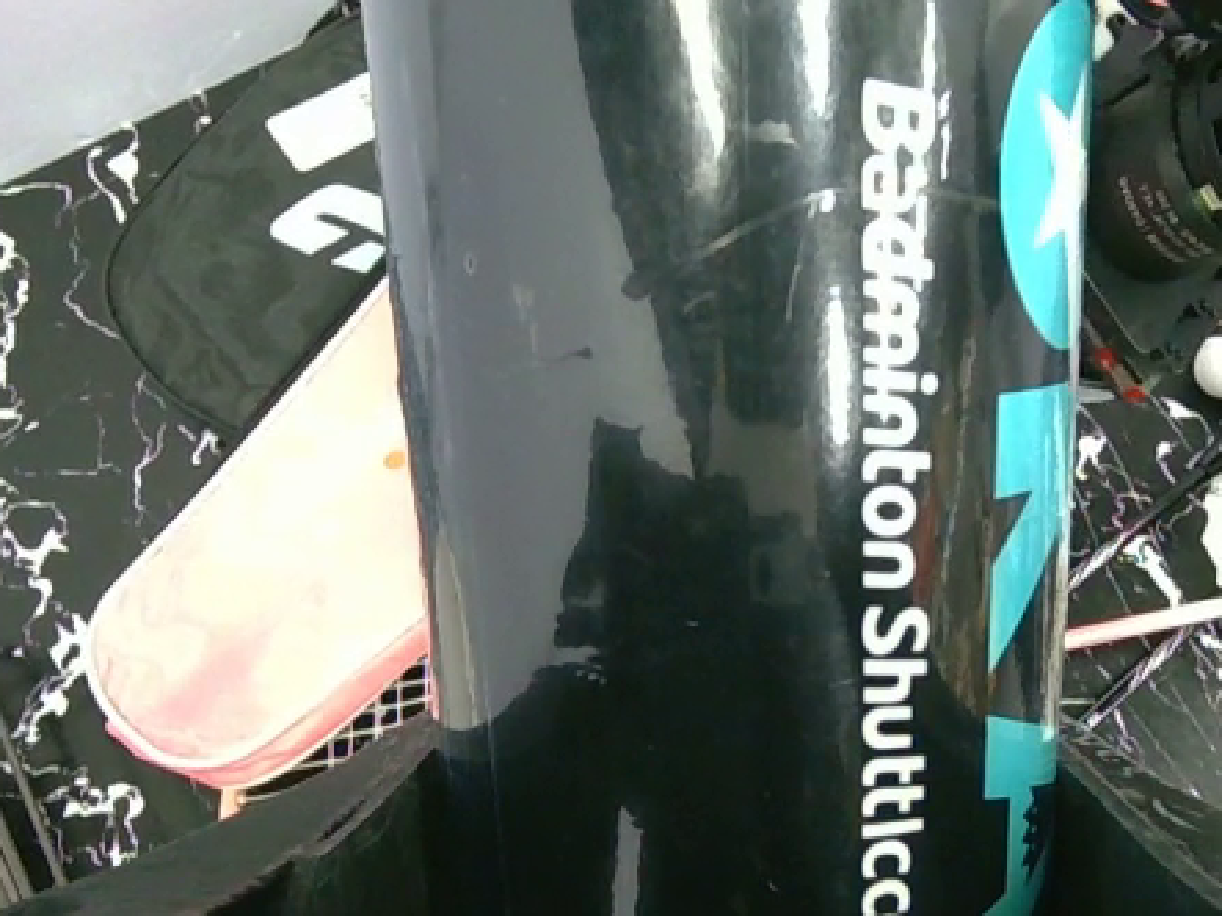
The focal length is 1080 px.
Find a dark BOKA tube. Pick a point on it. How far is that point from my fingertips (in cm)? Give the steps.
Where the fingertips would meet: pixel (748, 718), depth ≈ 14.9 cm
Dark BOKA tube: pixel (737, 326), depth ≈ 8.0 cm
Forward = object depth − fingertip depth = 8.0 − 14.9 = -6.9 cm
Right of the fingertips ≈ 0.0 cm
Down from the fingertips ≈ -3.8 cm
Distance = √(forward² + right² + down²) = √((-6.9)² + 0.0² + (-3.8)²) = 7.9 cm
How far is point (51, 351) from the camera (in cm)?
49.1
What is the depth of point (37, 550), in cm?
45.2
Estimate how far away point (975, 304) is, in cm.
8.5
